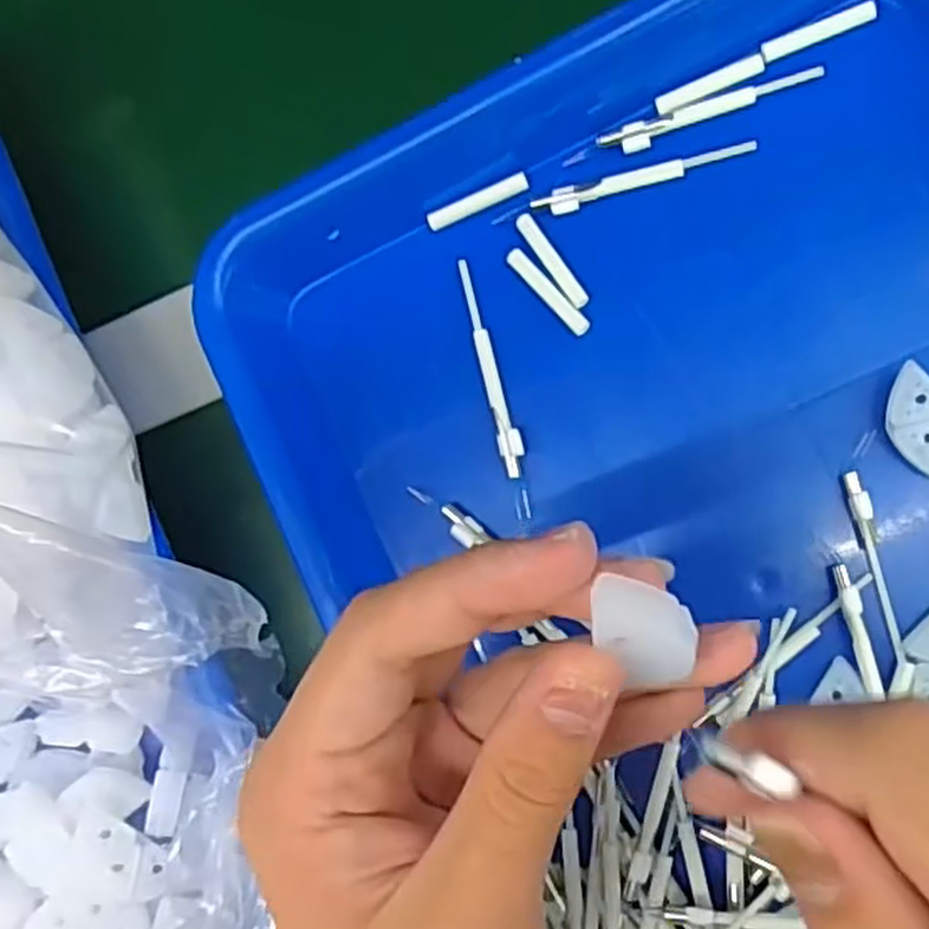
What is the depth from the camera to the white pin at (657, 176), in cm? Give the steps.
Edges: (530, 208), (756, 149)
Physical span parallel to the image plane ≈ 7.1 cm
Span in the image = √((756 − 530)² + (208 − 149)²) = 234 px
Focal length ≈ 860 px
Distance = focal length × physical span / span in the image = 860 × 7.1 / 234 = 26.1 cm
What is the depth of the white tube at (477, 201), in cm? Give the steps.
Edges: (427, 225), (528, 179)
Physical span parallel to the image plane ≈ 3.5 cm
Span in the image = √((528 − 427)² + (225 − 179)²) = 111 px
Distance = focal length × physical span / span in the image = 860 × 3.5 / 111 = 27.1 cm
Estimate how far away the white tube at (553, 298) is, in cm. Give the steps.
Edges: (509, 252), (586, 333)
Physical span parallel to the image plane ≈ 3.5 cm
Span in the image = √((586 − 509)² + (333 − 252)²) = 112 px
Distance = focal length × physical span / span in the image = 860 × 3.5 / 112 = 26.9 cm
